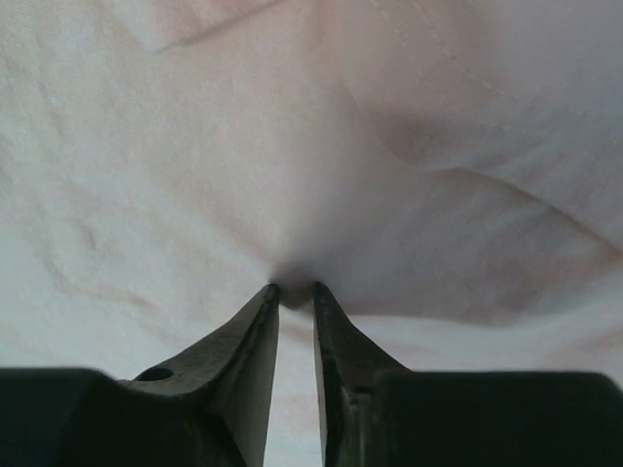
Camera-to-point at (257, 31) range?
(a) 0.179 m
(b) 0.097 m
b
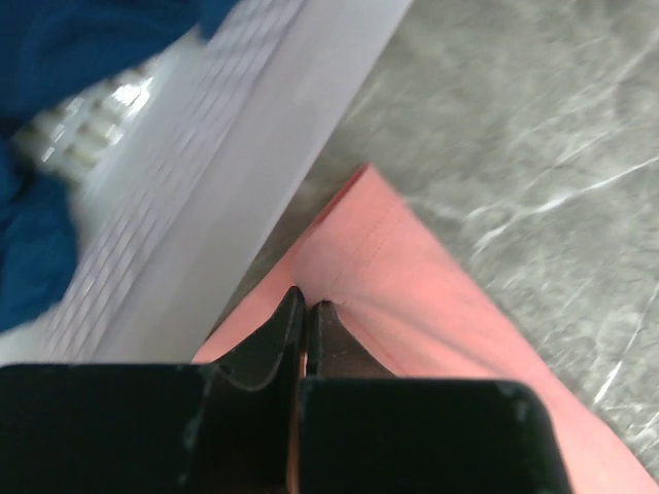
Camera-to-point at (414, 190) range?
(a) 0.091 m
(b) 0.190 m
b
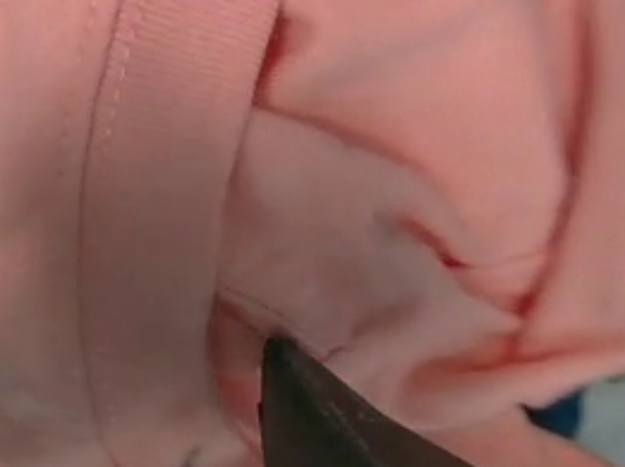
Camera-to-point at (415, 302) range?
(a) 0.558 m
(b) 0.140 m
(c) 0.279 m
b
